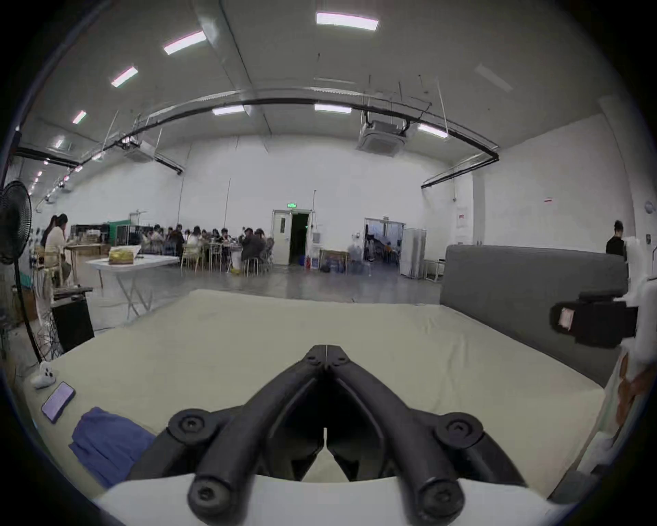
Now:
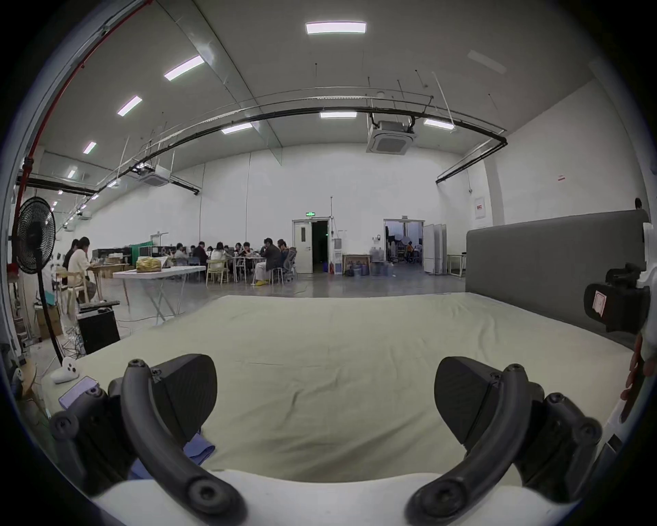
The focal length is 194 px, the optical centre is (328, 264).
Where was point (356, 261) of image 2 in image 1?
[333, 257]
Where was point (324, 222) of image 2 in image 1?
[305, 215]
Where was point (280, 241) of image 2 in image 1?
[259, 231]
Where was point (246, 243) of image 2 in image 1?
[224, 230]
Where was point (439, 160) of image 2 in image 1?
[427, 166]
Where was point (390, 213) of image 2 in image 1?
[372, 212]
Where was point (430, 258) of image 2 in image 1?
[407, 261]
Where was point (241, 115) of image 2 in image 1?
[234, 97]
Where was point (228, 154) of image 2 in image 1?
[215, 136]
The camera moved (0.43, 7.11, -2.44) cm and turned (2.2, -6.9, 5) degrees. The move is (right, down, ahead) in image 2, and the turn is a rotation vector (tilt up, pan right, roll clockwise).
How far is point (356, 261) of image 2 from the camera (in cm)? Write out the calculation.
In image 1: (333, 257)
Lens distortion: small
Without the rotation = (333, 257) rotated by (-2.2, 6.9, -5) degrees = (356, 263)
Shift in y = 263 - 261 = 2 px, too small to triangulate
Depth by eye ≈ 697.7 cm
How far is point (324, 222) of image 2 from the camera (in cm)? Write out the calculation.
In image 1: (305, 215)
Lens distortion: small
Without the rotation = (305, 215) rotated by (-2.2, 6.9, -5) degrees = (325, 224)
Shift in y = 224 - 222 = 2 px, too small to triangulate
Depth by eye ≈ 754.6 cm
